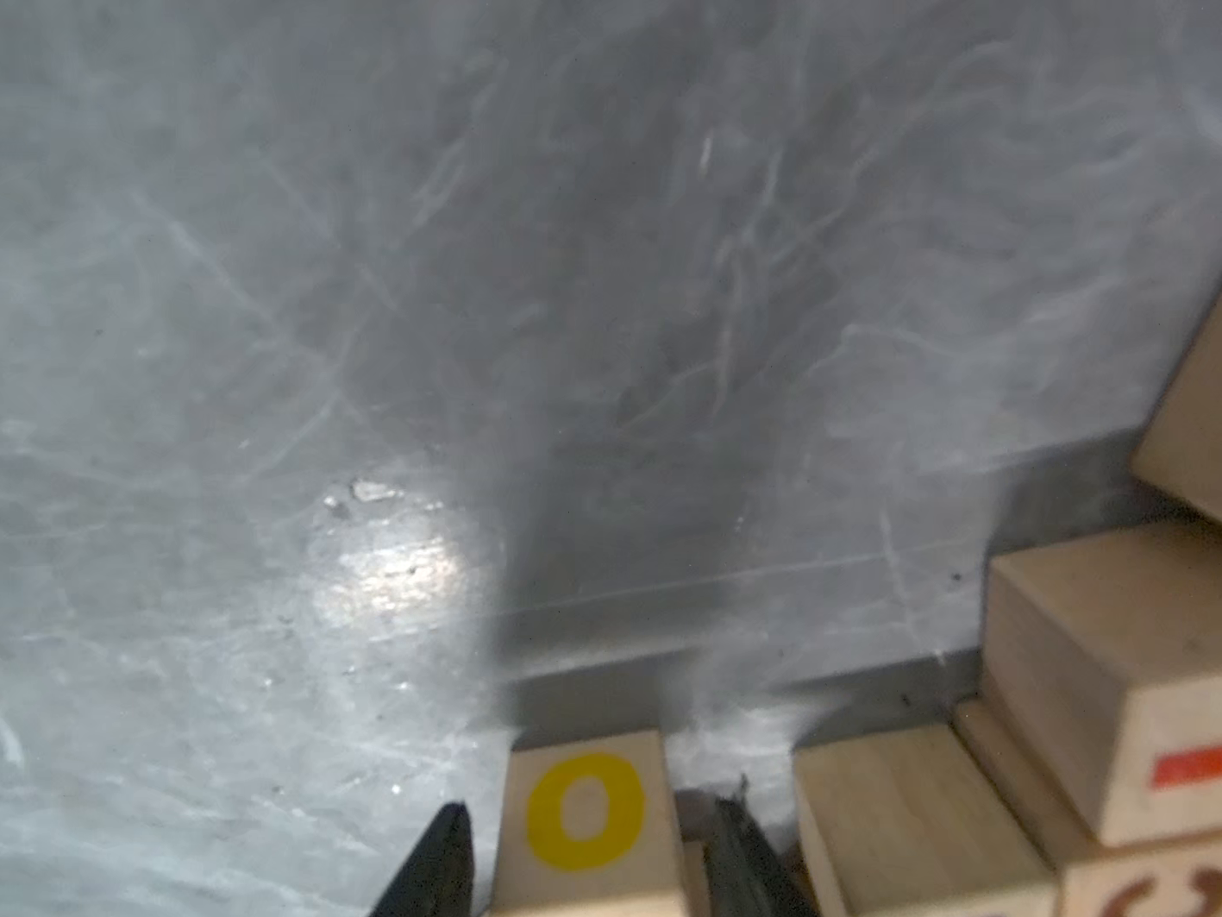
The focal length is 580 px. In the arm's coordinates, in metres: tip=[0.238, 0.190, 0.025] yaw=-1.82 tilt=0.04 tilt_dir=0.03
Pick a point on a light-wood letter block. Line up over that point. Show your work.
Light-wood letter block: pixel (590, 914)
Where the gripper would land: (568, 837)
Error right in the picture ≈ 0.004 m
Error up in the picture ≈ -0.002 m
Picture right, in the arm's axes = (cos(yaw), sin(yaw)) = (cos(-1.82), sin(-1.82)) = (-0.247, -0.969)
Picture up, in the arm's axes = (-sin(yaw), cos(yaw)) = (0.969, -0.247)
Move = error right × picture right + error up × picture up = 0.004 × (-0.247, -0.969) + (-0.002) × (0.969, -0.247) = (-0.003, -0.003) m
New position = tip + move = (0.238, 0.190) + (-0.003, -0.003) = (0.235, 0.187) m
Distance to move = √((-0.003)² + (-0.003)²) = 0.004 m
Lined up to begin with (within 0.02 m)? 0.004 < 0.02, so yes
